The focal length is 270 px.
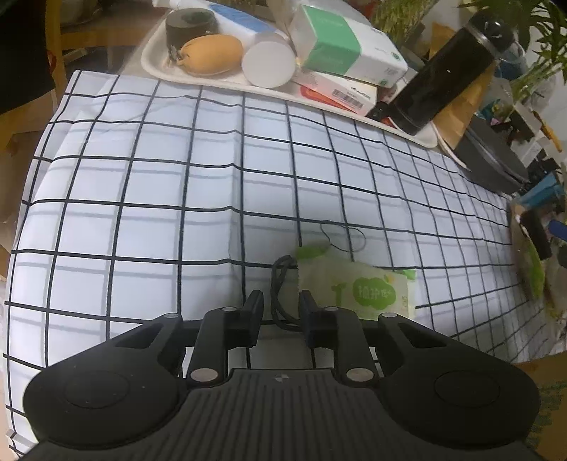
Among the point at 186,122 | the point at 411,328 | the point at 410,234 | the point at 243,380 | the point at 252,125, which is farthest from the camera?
the point at 410,234

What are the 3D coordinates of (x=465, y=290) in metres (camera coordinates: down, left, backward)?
(0.068, -0.227, -0.261)

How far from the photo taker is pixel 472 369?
5.0 centimetres

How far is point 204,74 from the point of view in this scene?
0.222 m

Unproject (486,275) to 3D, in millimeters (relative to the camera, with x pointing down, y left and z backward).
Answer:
(56, -296, -292)

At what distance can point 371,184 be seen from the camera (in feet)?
0.854

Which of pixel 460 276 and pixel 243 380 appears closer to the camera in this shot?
pixel 243 380

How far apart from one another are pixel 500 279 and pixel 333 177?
1.095ft

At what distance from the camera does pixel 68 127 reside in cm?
16.0

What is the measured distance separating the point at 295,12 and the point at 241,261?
0.302 metres

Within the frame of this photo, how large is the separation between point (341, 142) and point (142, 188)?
8.04 inches

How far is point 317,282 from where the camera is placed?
17.6 cm

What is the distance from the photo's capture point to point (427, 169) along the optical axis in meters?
0.324

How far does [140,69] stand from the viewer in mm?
208

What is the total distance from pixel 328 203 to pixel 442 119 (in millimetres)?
322

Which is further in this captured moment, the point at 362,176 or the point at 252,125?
the point at 362,176

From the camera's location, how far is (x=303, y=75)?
265mm

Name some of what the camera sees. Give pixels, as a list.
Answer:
- black cord [280,284]
